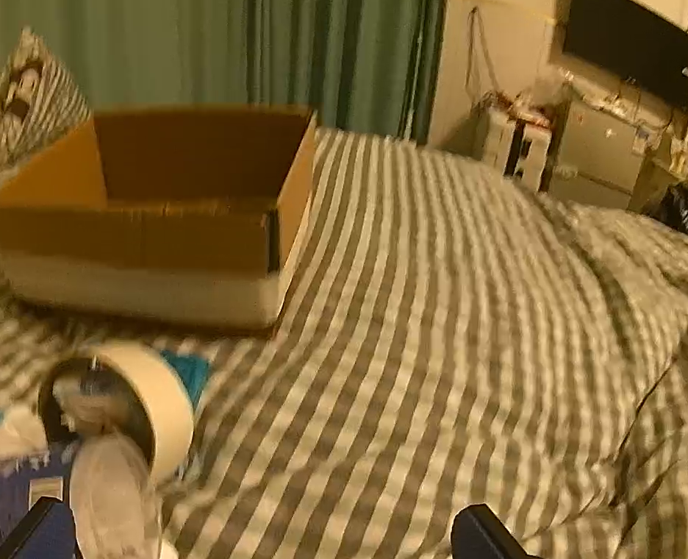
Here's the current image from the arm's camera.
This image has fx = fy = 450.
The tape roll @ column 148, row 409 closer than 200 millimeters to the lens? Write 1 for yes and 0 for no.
1
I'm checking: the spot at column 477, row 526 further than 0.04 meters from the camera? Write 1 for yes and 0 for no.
1
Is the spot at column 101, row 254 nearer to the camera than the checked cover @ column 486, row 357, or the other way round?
the spot at column 101, row 254
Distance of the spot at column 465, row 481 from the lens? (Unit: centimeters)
22 centimeters
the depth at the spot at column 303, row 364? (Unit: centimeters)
28 centimeters
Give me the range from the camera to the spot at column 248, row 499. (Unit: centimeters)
20 centimeters
